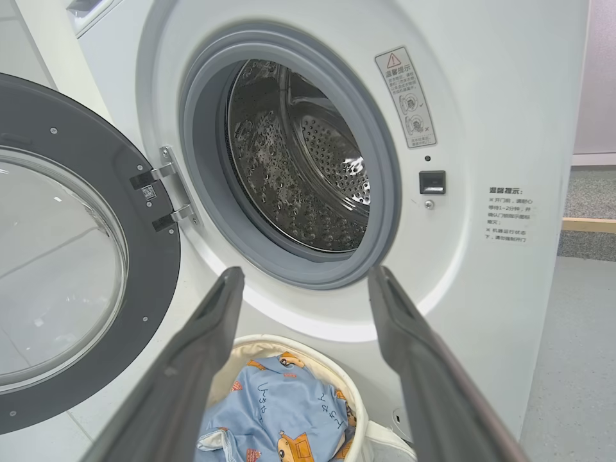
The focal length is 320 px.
Does pixel (106, 24) lie beyond 30 inches of the camera?
No
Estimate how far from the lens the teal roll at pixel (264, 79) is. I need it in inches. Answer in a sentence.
I don't see a teal roll.
Where in the image do you see the clothes, and how far from the camera (in inches)?
(276, 410), 17.4 inches
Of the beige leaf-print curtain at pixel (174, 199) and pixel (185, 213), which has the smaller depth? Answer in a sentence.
The camera can't see the beige leaf-print curtain from here.
